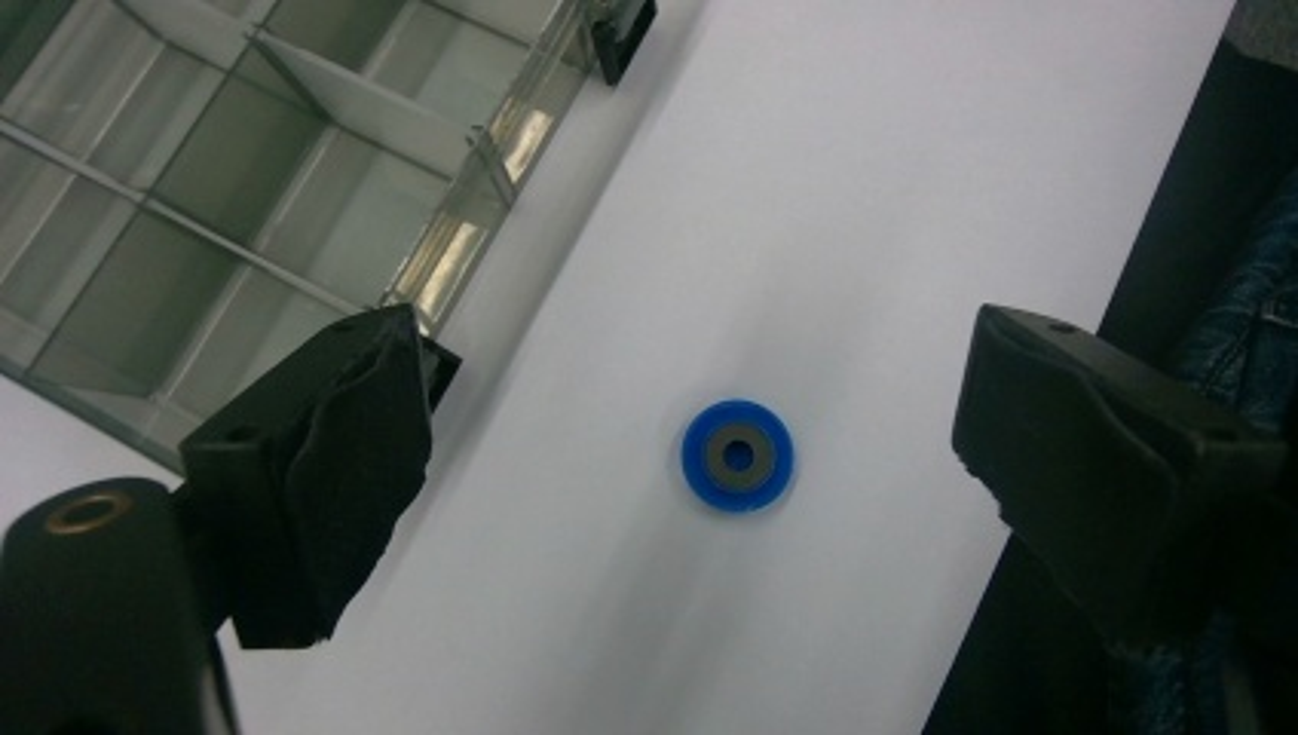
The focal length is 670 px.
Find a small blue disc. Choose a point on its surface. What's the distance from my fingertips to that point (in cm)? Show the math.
Where the fingertips would meet: pixel (708, 379), depth ≈ 11.2 cm
Small blue disc: pixel (736, 448), depth ≈ 17.7 cm
Ahead = object depth - fingertip depth = 17.7 - 11.2 = 6.5 cm
Right of the fingertips ≈ 1.3 cm
Down from the fingertips ≈ 2.0 cm
Distance = sqrt(ahead^2 + right^2 + down^2) = sqrt(6.5^2 + 1.3^2 + 2.0^2) = 6.9 cm
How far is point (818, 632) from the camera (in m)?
0.172
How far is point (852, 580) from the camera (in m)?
0.174
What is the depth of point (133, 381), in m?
0.177
